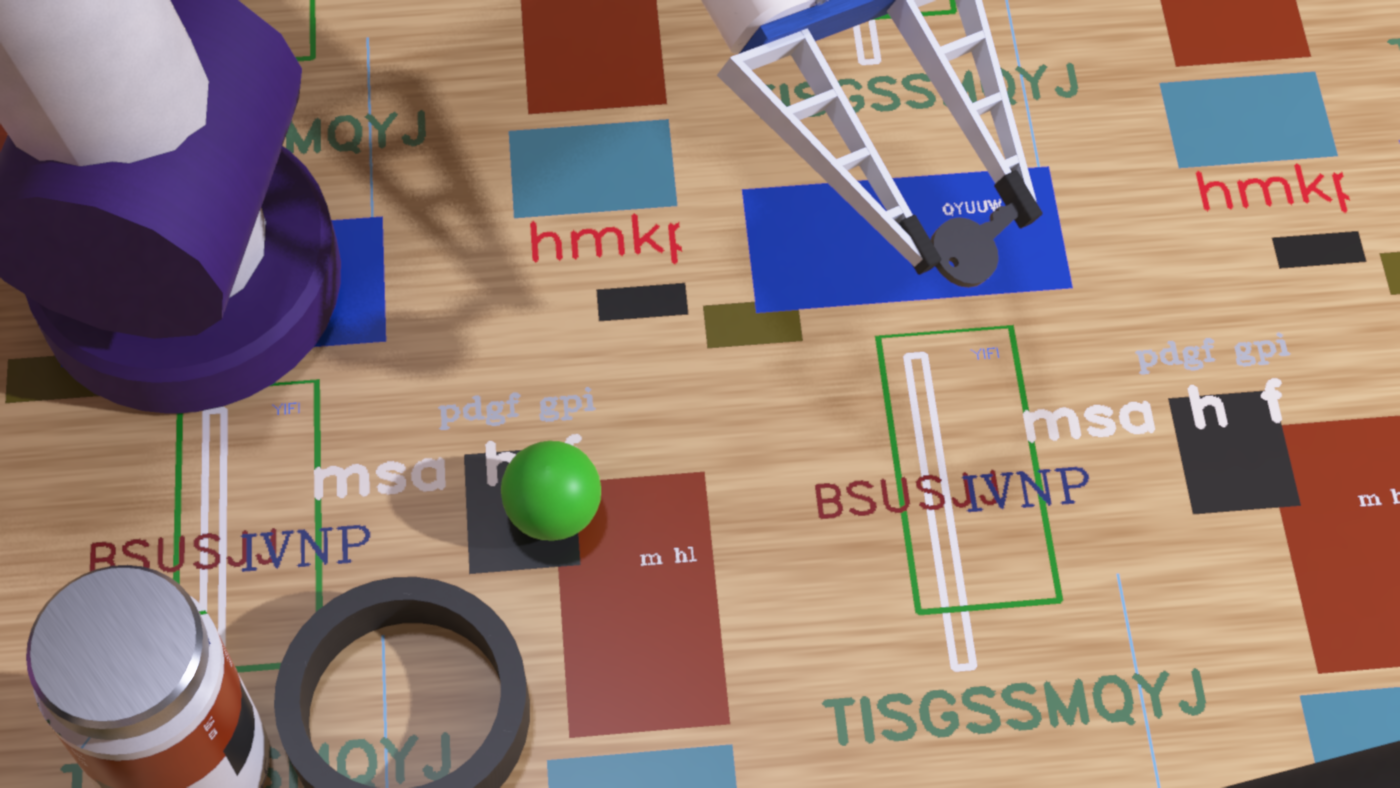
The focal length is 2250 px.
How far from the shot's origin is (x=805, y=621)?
89.0 centimetres

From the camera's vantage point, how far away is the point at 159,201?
821 mm

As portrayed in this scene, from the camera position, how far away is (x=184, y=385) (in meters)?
0.909

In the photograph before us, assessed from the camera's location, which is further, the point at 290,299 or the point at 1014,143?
the point at 290,299

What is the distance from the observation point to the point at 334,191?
98.5 cm

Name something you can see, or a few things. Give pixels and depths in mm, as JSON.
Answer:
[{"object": "ball", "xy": [551, 490], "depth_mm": 875}]

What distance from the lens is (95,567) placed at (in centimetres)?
90.0

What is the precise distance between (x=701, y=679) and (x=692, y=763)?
0.113 ft

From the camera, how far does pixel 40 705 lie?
76.0 centimetres

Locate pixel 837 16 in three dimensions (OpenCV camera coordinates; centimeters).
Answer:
(5.0, -13.7, 81.5)

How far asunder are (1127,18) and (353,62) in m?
0.354

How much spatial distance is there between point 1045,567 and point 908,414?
0.087 metres

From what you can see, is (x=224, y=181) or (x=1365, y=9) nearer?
(x=224, y=181)

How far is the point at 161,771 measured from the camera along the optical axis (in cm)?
77.3

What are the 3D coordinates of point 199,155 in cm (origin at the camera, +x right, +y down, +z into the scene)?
(-18.7, -8.9, 83.8)

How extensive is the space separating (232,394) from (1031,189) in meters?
0.339

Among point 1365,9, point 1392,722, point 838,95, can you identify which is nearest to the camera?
point 838,95

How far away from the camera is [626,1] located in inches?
40.74
